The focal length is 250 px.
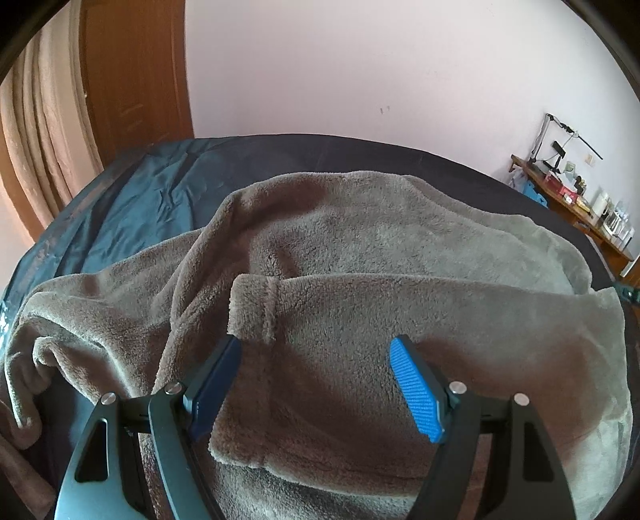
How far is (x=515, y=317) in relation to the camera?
0.500 ft

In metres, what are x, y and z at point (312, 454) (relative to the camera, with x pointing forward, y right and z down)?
(0.096, -0.002, 0.090)

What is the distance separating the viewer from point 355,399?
0.120m

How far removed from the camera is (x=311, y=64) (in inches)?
39.89

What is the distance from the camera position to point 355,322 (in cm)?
14.3

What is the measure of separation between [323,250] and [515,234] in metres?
0.241

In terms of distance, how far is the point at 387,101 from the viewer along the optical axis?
3.674 feet

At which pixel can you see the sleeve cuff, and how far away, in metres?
(256, 308), 0.134 metres

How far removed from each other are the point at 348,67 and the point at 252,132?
75.4 cm

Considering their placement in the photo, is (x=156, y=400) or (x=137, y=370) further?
(x=137, y=370)

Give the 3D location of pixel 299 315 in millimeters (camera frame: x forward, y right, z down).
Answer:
(141, -10, 26)

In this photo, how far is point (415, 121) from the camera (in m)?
1.170

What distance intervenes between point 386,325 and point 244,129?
167.8 centimetres

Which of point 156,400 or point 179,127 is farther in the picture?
point 179,127

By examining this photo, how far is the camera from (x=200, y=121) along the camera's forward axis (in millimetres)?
1362

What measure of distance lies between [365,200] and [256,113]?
4.903 ft

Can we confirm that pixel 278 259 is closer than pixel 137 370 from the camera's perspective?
No

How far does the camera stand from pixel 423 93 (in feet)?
3.356
